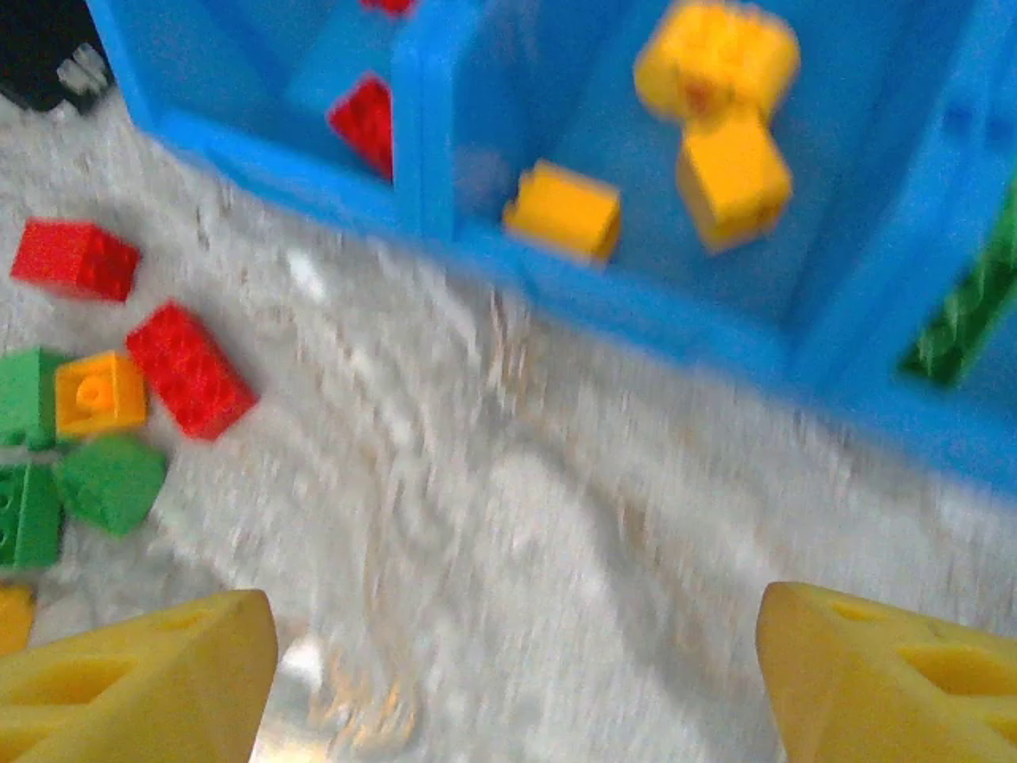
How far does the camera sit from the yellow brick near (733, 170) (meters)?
Maybe 0.248 m.
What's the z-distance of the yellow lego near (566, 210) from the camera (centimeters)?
Maybe 25.4 cm.
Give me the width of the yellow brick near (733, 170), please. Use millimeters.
Looks like 41 mm.
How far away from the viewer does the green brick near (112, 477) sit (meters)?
Roughly 0.271 m.
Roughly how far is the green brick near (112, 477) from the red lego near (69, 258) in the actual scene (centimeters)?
Roughly 11.0 cm.
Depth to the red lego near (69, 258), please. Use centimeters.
It's roughly 29.5 cm from the lens.
